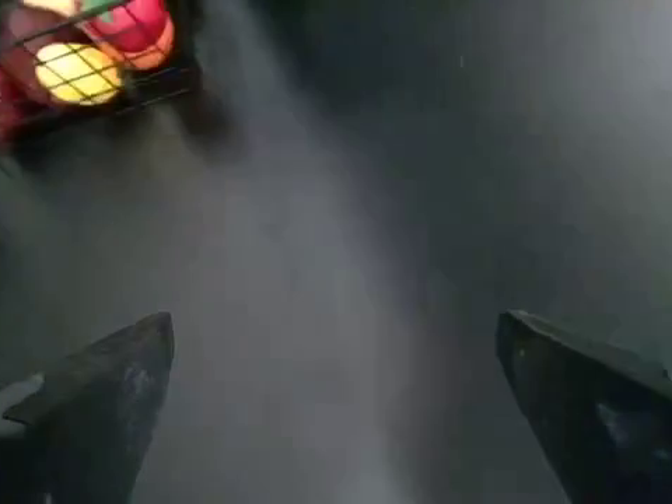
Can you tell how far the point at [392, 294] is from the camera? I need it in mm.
331 millimeters.
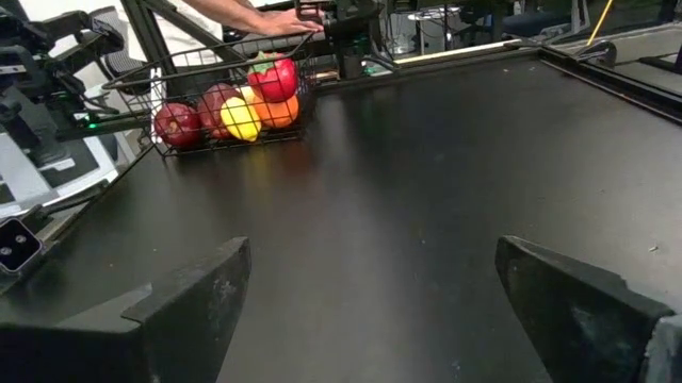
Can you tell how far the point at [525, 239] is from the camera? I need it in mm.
284 millimeters.
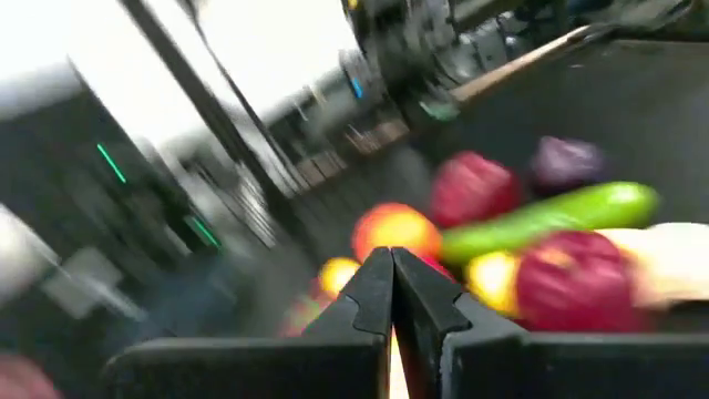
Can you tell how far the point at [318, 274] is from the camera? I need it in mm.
473 millimeters.
